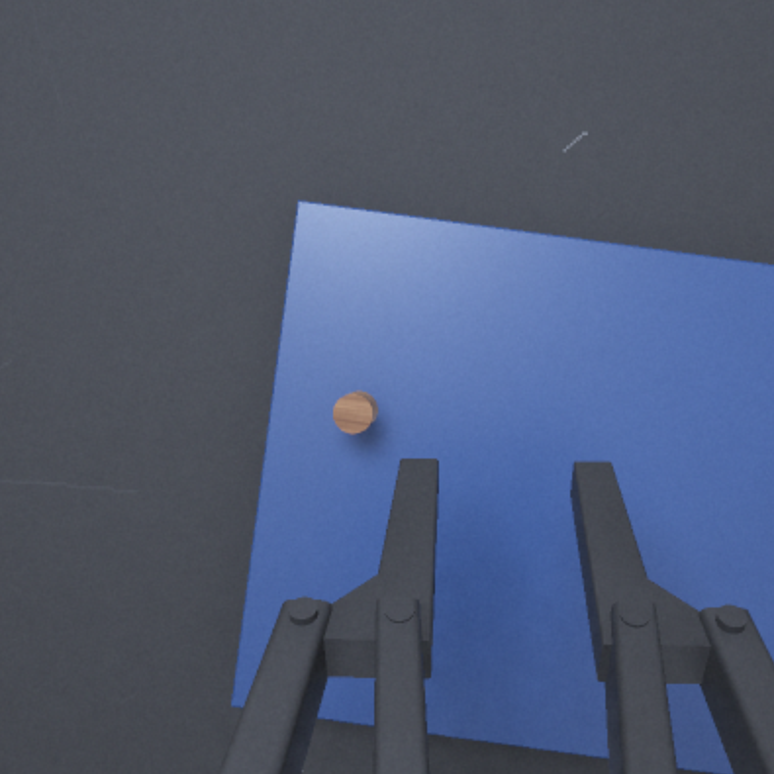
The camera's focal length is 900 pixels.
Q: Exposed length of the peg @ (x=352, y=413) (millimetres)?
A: about 14 mm
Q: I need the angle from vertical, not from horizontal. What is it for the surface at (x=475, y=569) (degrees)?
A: about 90 deg
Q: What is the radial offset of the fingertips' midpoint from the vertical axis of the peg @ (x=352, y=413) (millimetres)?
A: about 36 mm
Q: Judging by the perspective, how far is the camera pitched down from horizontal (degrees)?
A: about 85 deg
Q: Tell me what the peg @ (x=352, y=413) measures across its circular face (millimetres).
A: about 10 mm
